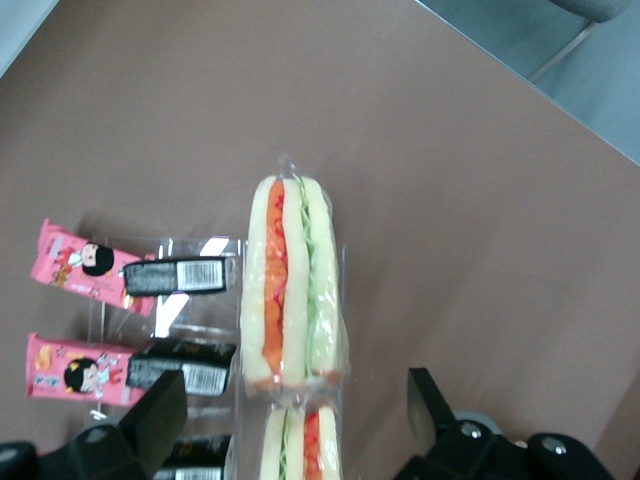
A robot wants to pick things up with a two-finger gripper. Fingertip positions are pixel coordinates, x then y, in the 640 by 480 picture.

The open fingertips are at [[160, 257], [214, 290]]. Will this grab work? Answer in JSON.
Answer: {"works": false, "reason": "too_narrow"}

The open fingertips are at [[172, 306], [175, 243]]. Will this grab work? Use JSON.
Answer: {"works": true}

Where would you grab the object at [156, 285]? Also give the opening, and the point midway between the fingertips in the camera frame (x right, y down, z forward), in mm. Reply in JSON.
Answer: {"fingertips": [[187, 243], [187, 305]], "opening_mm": 50, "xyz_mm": [-111, 27, 312]}

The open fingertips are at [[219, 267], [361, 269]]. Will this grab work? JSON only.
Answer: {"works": true}

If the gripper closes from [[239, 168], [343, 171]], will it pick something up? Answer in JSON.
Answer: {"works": false, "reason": "slips"}

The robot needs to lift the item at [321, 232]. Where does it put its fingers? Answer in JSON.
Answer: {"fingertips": [[226, 267], [354, 268]]}

